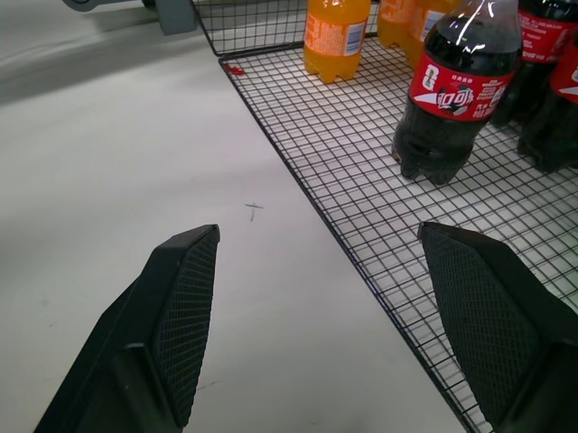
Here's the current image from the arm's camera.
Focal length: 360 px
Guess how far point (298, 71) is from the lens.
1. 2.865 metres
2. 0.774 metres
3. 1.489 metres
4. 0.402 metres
4
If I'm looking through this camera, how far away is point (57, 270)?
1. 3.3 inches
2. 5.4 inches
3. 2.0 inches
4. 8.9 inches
4
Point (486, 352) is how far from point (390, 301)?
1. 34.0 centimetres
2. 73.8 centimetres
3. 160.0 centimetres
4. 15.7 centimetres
4
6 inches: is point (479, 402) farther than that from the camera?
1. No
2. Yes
1
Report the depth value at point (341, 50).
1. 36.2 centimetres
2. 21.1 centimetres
1
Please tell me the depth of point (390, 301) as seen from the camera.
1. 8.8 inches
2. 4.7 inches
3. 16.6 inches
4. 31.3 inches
1
